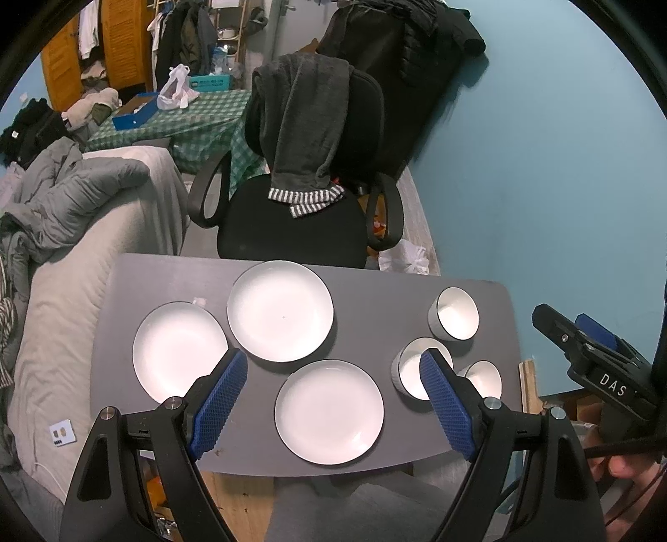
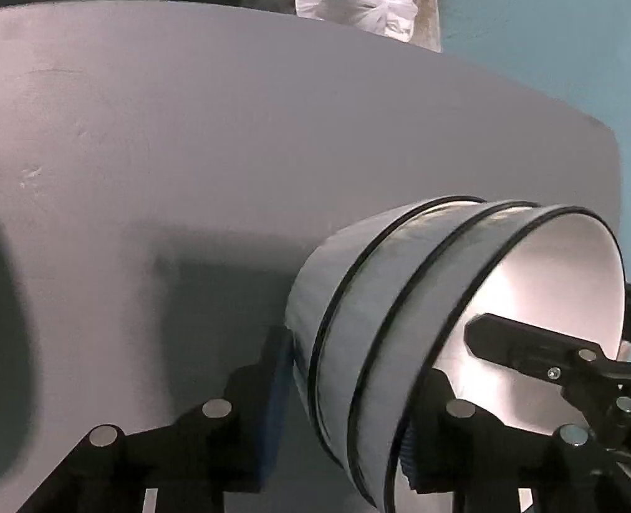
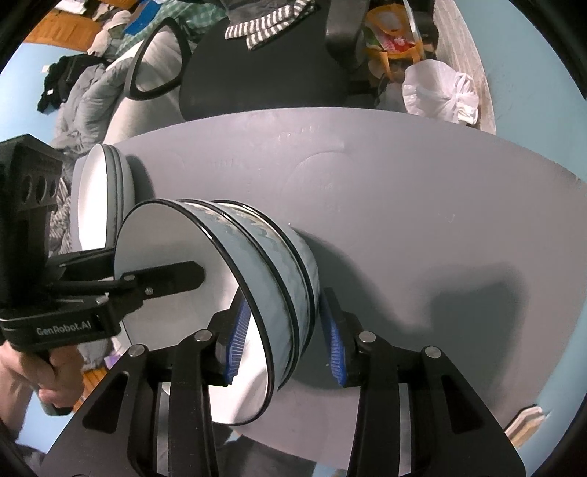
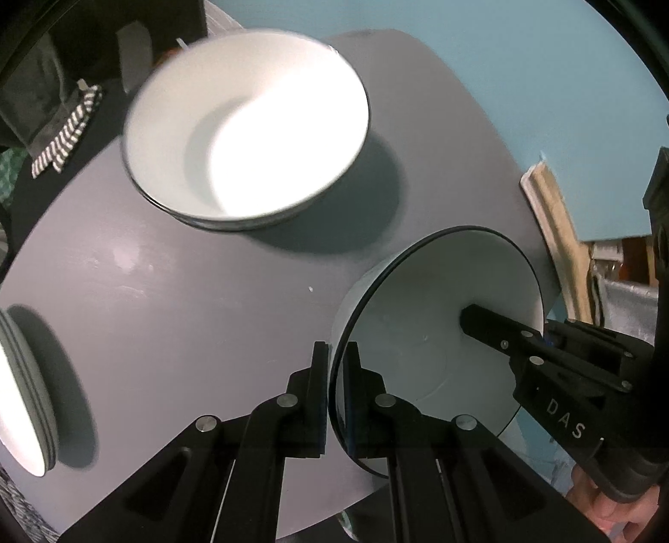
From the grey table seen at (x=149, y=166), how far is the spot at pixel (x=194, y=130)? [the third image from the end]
Measured point to point, the grey table seen at (x=149, y=166) and the spot at pixel (x=194, y=130) are 2.1 centimetres apart.
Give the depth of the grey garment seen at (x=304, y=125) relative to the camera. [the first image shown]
The camera is separated from the grey garment seen at (x=304, y=125) by 69.1 centimetres.
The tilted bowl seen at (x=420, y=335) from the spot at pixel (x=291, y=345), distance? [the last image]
A string stretched from the tilted bowl seen at (x=420, y=335) to the spot at pixel (x=291, y=345) would measure 8.3 centimetres.
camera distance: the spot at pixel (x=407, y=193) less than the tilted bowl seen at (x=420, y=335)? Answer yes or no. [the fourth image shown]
No
